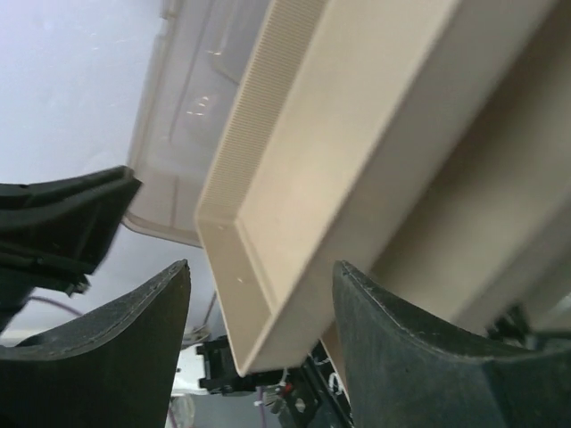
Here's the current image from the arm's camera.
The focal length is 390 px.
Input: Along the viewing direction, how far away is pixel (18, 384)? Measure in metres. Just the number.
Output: 0.046
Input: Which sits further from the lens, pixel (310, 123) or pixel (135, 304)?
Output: pixel (310, 123)
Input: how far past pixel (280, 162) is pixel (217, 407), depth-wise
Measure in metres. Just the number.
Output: 0.389
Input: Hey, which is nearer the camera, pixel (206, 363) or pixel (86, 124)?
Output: pixel (206, 363)
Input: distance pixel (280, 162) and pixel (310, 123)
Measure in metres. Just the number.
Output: 0.046
